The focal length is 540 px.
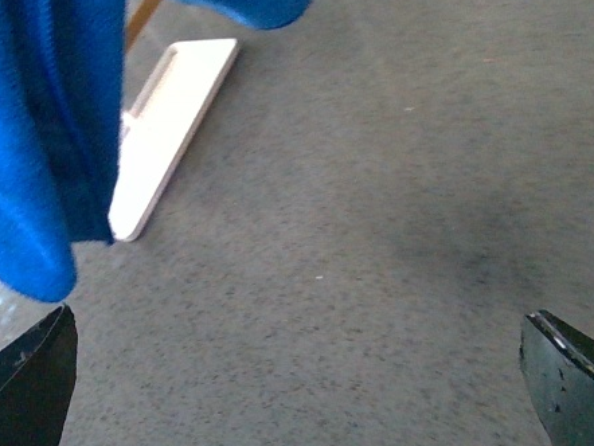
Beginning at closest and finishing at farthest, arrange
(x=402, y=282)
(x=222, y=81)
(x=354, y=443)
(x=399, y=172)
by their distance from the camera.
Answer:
1. (x=354, y=443)
2. (x=402, y=282)
3. (x=399, y=172)
4. (x=222, y=81)

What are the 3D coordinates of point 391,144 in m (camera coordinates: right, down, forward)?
(0.075, -0.063, 0.434)

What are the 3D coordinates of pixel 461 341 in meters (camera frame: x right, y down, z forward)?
(0.099, 0.072, 0.336)

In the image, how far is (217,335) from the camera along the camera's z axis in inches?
16.19

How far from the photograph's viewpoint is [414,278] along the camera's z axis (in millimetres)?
369

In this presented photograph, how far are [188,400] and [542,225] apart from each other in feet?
0.89

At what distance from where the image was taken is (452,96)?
43.3 centimetres

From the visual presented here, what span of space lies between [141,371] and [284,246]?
0.15 metres

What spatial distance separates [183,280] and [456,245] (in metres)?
0.22

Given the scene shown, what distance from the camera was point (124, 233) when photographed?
507 millimetres

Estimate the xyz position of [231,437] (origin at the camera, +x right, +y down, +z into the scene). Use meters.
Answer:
(-0.044, 0.145, 0.364)

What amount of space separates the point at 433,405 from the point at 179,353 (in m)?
0.20

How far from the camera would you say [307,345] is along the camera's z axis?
376mm

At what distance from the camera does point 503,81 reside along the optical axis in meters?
0.42

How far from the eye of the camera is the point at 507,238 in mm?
357

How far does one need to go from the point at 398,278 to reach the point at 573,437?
11.17 inches

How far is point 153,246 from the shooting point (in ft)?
1.61

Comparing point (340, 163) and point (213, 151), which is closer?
point (340, 163)

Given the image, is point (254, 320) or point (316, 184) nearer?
point (254, 320)

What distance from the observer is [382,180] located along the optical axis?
42.1 cm

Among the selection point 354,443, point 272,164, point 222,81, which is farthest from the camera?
point 222,81

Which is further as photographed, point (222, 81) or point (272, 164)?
point (222, 81)

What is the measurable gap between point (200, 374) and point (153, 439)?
0.189 feet
